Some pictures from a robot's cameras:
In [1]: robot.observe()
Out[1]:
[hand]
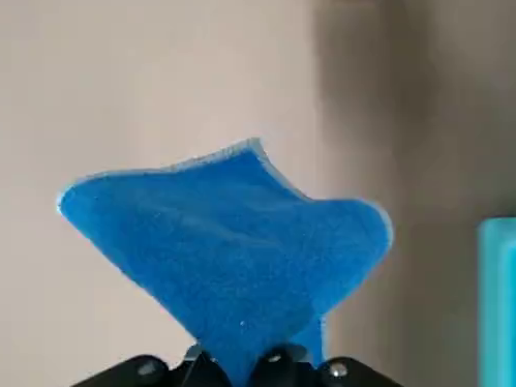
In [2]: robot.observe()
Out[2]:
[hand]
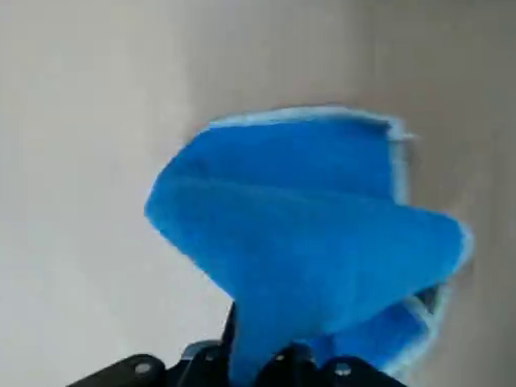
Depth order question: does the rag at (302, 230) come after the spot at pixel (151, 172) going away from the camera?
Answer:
No
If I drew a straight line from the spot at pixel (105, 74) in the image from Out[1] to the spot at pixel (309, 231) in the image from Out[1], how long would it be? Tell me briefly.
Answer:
I'd say 37.8cm.
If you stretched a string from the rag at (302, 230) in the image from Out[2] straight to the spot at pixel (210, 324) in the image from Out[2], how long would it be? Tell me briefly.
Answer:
I get 9.3cm.
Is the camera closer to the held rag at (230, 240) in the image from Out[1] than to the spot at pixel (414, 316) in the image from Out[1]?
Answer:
Yes
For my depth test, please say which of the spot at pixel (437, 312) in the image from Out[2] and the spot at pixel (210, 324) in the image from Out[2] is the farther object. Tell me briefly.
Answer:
I think the spot at pixel (210, 324) in the image from Out[2].
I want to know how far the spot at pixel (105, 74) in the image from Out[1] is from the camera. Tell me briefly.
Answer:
Maybe 46.3cm.
